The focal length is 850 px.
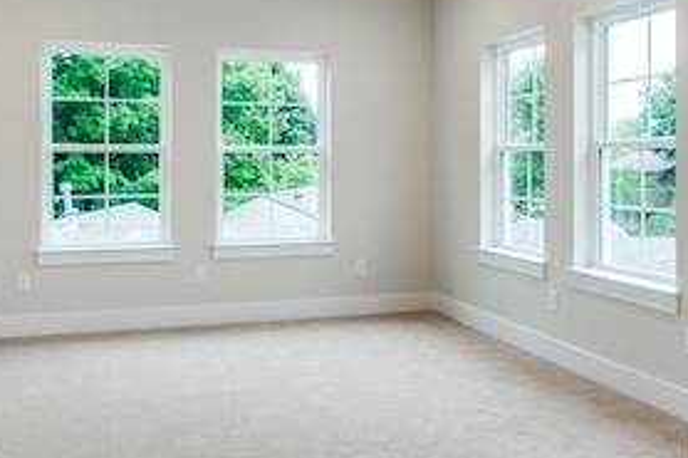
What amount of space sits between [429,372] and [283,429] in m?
1.16

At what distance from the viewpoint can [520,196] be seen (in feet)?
18.2

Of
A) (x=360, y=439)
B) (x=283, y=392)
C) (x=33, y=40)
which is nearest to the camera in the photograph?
(x=360, y=439)

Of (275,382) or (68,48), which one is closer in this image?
(275,382)

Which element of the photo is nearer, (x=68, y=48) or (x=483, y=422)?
(x=483, y=422)

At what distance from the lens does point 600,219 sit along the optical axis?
4594 millimetres

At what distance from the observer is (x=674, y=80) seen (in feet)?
12.6

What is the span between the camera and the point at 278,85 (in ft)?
20.8

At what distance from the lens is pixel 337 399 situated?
14.1 feet

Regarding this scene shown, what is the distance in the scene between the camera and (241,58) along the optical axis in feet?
20.4

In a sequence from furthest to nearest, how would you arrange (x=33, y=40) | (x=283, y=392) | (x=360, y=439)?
(x=33, y=40)
(x=283, y=392)
(x=360, y=439)

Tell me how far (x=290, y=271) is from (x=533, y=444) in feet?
10.1

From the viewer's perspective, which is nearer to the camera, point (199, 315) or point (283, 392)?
point (283, 392)

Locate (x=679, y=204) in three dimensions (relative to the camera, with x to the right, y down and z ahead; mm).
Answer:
(1537, -113, 3770)

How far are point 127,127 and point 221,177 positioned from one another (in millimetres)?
734

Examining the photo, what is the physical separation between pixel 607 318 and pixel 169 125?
3.33 m

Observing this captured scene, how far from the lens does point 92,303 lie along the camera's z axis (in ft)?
19.9

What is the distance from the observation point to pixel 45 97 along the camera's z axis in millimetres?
5875

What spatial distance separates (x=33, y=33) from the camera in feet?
18.9

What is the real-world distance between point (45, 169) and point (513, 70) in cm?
322

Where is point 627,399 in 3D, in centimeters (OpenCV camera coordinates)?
(138, 82, 411)

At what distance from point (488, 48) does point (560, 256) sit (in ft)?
5.39

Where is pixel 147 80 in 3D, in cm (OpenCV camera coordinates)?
(-138, -107, 607)
